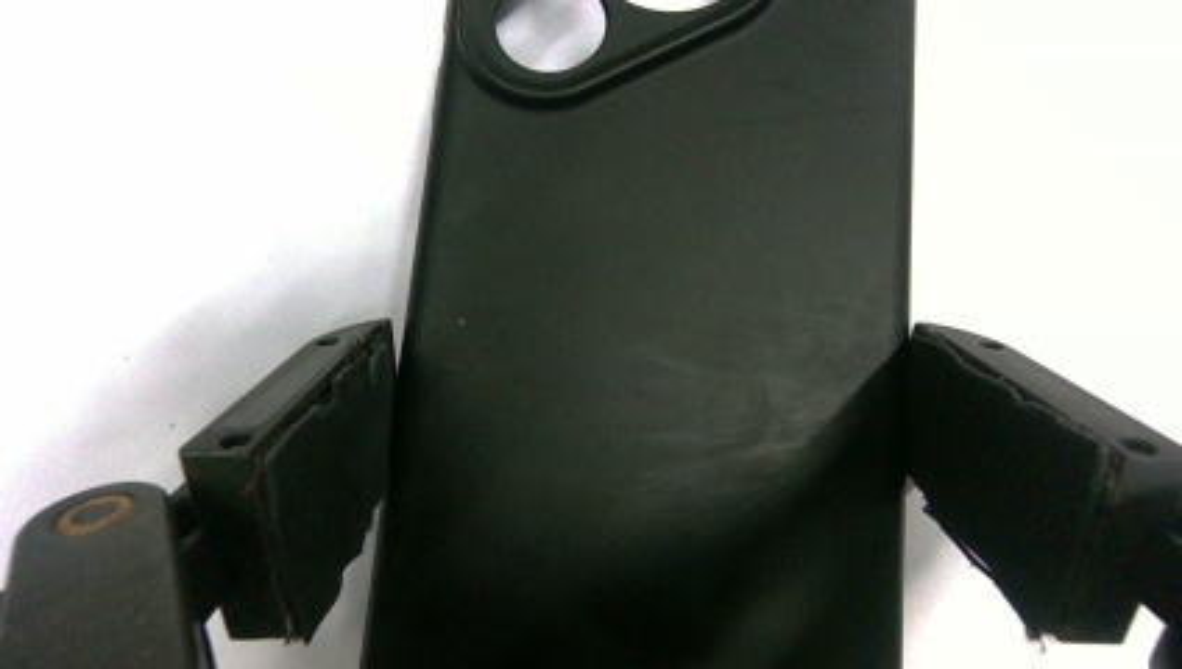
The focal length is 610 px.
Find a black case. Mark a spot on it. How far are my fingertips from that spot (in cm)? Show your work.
Where the fingertips would meet: pixel (642, 375), depth ≈ 11.4 cm
Black case: pixel (642, 519), depth ≈ 8.6 cm
Forward = object depth − fingertip depth = 8.6 − 11.4 = -2.8 cm
Right of the fingertips ≈ -0.2 cm
Down from the fingertips ≈ 1.9 cm
Distance = √(forward² + right² + down²) = √((-2.8)² + (-0.2)² + 1.9²) = 3.4 cm
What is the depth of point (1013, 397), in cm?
6.9
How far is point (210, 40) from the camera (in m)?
0.107
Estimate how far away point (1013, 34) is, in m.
0.107
